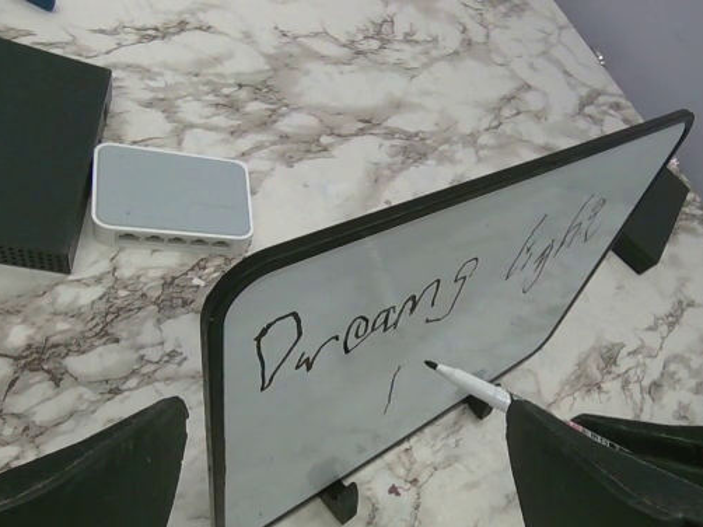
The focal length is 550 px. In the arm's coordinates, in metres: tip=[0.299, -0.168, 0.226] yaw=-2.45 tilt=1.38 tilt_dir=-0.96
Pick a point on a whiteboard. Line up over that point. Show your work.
Whiteboard: pixel (460, 276)
Where the gripper would land: (243, 512)
Gap right in the picture ≈ 0.068 m
Gap up in the picture ≈ 0.088 m
Picture right, in the arm's axes = (cos(yaw), sin(yaw)) = (cos(-2.45), sin(-2.45)) = (-0.770, -0.638)
Picture up, in the arm's axes = (-sin(yaw), cos(yaw)) = (0.638, -0.770)
Move = gap right × picture right + gap up × picture up = 0.068 × (-0.770, -0.638) + 0.088 × (0.638, -0.770) = (0.004, -0.111) m
New position = tip + move = (0.299, -0.168) + (0.004, -0.111) = (0.303, -0.279) m
Distance to move = √(0.004² + (-0.111)²) = 0.111 m
Lined up to begin with (within 0.02 m)? 0.111 ≥ 0.02, so no
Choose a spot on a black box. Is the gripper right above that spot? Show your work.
Black box: pixel (11, 112)
Where the gripper would land: (243, 512)
Gap right in the picture ≈ -0.169 m
Gap up in the picture ≈ 0.238 m
Picture right, in the arm's axes = (cos(yaw), sin(yaw)) = (cos(-2.45), sin(-2.45)) = (-0.770, -0.638)
Picture up, in the arm's axes = (-sin(yaw), cos(yaw)) = (0.638, -0.770)
Move = gap right × picture right + gap up × picture up = -0.169 × (-0.770, -0.638) + 0.238 × (0.638, -0.770) = (0.282, -0.075) m
New position = tip + move = (0.299, -0.168) + (0.282, -0.075) = (0.581, -0.243) m
Distance to move = √(0.282² + (-0.075)²) = 0.292 m
Lined up (within 0.02 m)? 0.292 ≥ 0.02, so no
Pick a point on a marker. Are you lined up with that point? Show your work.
Marker: pixel (469, 384)
Where the gripper would land: (243, 512)
Gap right in the picture ≈ 0.086 m
Gap up in the picture ≈ 0.051 m
Picture right, in the arm's axes = (cos(yaw), sin(yaw)) = (cos(-2.45), sin(-2.45)) = (-0.770, -0.638)
Picture up, in the arm's axes = (-sin(yaw), cos(yaw)) = (0.638, -0.770)
Move = gap right × picture right + gap up × picture up = 0.086 × (-0.770, -0.638) + 0.051 × (0.638, -0.770) = (-0.034, -0.094) m
New position = tip + move = (0.299, -0.168) + (-0.034, -0.094) = (0.265, -0.262) m
Distance to move = √((-0.034)² + (-0.094)²) = 0.100 m
Lined up (within 0.02 m)? 0.100 ≥ 0.02, so no
